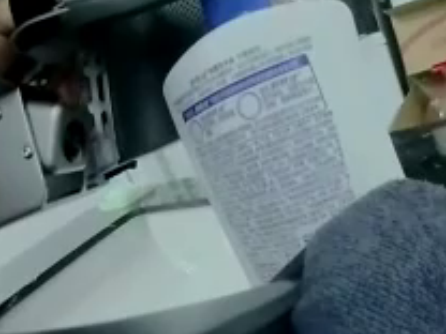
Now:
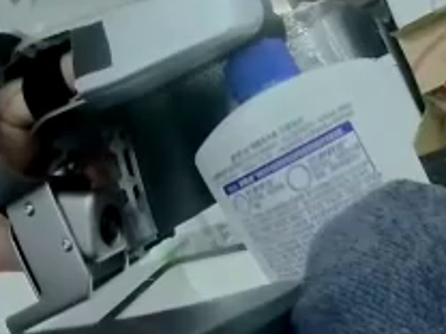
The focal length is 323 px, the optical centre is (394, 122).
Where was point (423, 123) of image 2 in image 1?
[404, 105]
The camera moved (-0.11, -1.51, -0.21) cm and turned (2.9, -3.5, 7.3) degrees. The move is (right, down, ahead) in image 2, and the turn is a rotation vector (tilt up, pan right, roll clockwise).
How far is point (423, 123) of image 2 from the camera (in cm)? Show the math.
Same point in image 1: (404, 105)
Lens distortion: small
With the camera's turn undone = (404, 105) rotated by (-2.9, 3.5, -7.3) degrees = (423, 119)
Shift in y = 119 - 123 = -4 px, too small to triangulate
Depth by eye ≈ 97.9 cm
